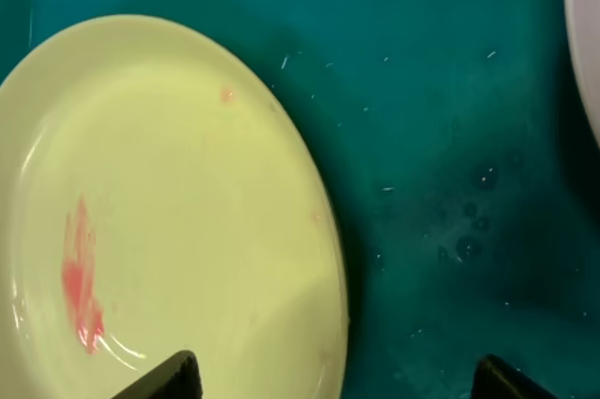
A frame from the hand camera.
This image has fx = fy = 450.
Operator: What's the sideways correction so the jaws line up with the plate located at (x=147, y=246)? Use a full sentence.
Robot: The lateral move that lines the hand up with the plate located at (x=147, y=246) is 7.2cm left.
